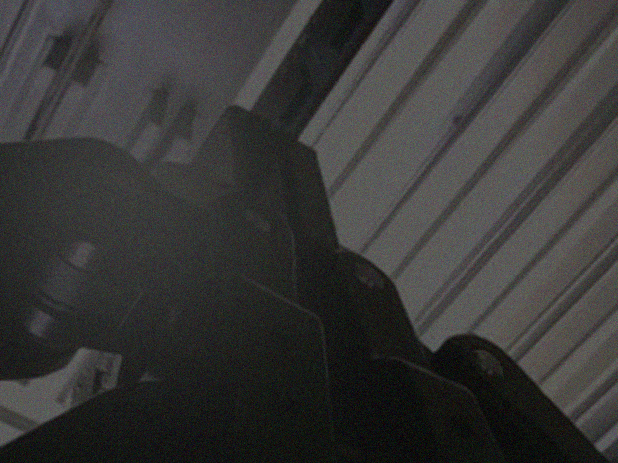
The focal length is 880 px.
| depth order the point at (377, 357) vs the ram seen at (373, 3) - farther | The ram seen at (373, 3) |
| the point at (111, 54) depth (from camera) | 10.6 inches |
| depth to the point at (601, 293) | 13.3 inches |
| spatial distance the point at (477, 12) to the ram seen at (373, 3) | 5.7 inches |
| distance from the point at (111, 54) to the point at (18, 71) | 1.2 inches |
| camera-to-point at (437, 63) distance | 11.3 inches |
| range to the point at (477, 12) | 11.0 inches |
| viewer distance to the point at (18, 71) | 10.5 inches |
